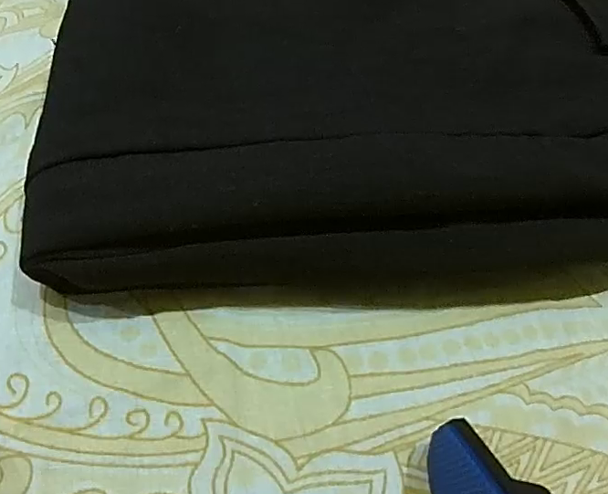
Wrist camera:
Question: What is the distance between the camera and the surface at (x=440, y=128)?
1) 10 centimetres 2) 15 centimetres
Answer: 2)

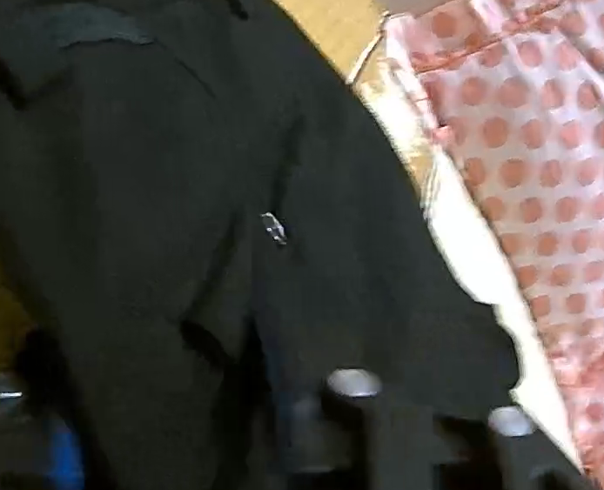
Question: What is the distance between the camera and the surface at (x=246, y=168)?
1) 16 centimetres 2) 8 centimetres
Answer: 1)

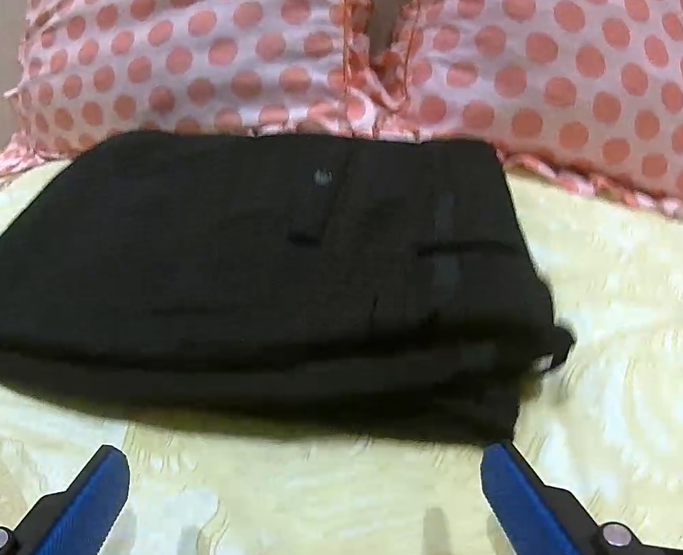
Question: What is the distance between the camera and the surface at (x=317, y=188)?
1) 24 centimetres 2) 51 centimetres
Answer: 1)

